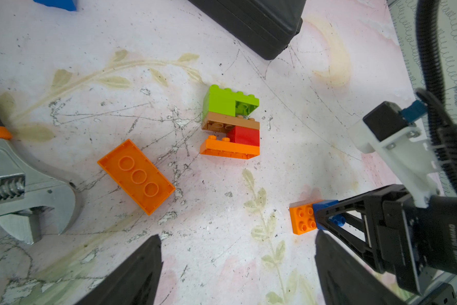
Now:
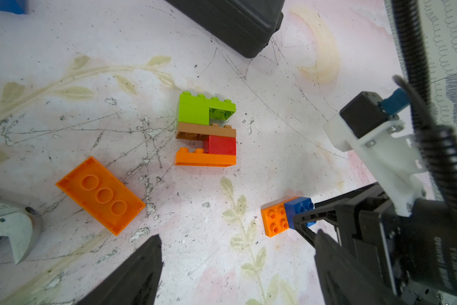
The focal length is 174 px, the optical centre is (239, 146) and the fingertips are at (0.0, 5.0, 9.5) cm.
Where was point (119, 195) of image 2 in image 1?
[151, 177]
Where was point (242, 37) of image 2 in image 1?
[264, 38]
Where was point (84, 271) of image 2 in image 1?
[116, 249]
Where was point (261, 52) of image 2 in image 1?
[280, 55]
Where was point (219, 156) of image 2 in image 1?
[244, 146]
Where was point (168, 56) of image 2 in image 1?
[196, 54]
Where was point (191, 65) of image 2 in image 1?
[216, 63]
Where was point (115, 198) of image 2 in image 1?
[148, 180]
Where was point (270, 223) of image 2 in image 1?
[299, 222]
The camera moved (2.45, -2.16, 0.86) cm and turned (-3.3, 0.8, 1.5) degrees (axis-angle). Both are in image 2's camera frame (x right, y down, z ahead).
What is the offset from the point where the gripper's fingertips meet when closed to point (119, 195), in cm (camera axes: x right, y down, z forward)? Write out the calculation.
Same point in image 1: (151, 177)
Lens distortion: small
With the camera's turn undone = (151, 177) rotated by (3.3, -0.8, -1.5) degrees = (149, 169)
Parallax in x = 149 − 119 = 30 px
Pixels from centre = 149 − 239 = -90 px
Depth = (focal length × move right − pixels from centre × move ahead) ÷ parallax = (174 × 2.45 − (-90) × 0.86) ÷ 30 = (426.3 − (-77.4)) ÷ 30 = 503.7 ÷ 30 = 16.8 cm
Right of the camera ≈ -11.6 cm
Down from the camera ≈ 4.4 cm
Offset = (right, down, depth) − fingertips = (-11.6, 4.4, 16.8) − (0.0, 5.0, 9.5) = (-11.6, -0.6, 7.3) cm
Between the fingers? no
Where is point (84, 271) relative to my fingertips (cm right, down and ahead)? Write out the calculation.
Same point in image 1: (116, 249)
Lens distortion: small
With the camera's turn undone = (116, 249) rotated by (3.3, -0.8, -1.5) degrees = (119, 240)
Parallax in x = 119 − 84 = 35 px
Pixels from centre = 119 − 239 = -120 px
Depth = (focal length × move right − pixels from centre × move ahead) ÷ parallax = (174 × 2.45 − (-120) × 0.86) ÷ 35 = (426.3 − (-103.2)) ÷ 35 = 529.5 ÷ 35 = 15.1 cm
Right of the camera ≈ -13.5 cm
Down from the camera ≈ 10.2 cm
Offset = (right, down, depth) − fingertips = (-13.5, 10.2, 15.1) − (0.0, 5.0, 9.5) = (-13.5, 5.2, 5.6) cm
Between the fingers? no
